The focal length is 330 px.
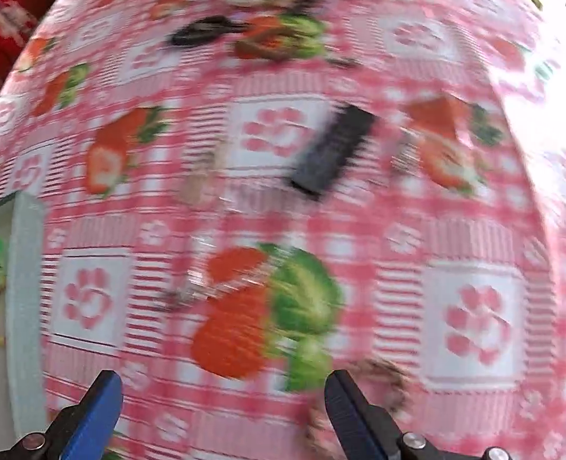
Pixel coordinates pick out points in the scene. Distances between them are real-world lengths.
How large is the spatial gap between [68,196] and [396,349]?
26.9 centimetres

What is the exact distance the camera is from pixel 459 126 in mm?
205

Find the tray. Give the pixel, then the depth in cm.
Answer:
[26,300], 18.2 cm

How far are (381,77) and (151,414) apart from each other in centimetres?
28.8

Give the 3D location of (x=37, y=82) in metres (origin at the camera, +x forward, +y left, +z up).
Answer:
(0.325, 0.320, 0.230)

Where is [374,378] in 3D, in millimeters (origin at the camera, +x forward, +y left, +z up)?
(156, -52, -76)

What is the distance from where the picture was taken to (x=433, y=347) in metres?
0.158

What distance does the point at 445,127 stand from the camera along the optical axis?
0.205 metres

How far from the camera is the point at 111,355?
0.177 metres

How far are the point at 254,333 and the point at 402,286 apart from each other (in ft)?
0.288

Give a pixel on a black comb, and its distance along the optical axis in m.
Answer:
[337, 150], 0.200 m

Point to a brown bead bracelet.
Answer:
(399, 382)

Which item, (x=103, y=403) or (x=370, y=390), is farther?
(x=370, y=390)

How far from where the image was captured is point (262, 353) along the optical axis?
168 millimetres

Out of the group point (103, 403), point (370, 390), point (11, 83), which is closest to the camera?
point (103, 403)

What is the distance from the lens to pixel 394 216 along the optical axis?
0.187 meters

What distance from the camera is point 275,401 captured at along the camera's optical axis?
0.158 meters

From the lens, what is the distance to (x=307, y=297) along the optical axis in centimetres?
17.7

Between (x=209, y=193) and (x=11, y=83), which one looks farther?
(x=11, y=83)

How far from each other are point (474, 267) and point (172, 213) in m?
0.194

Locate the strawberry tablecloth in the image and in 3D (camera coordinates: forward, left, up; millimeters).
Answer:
[284, 205], at (198, -1, 15)
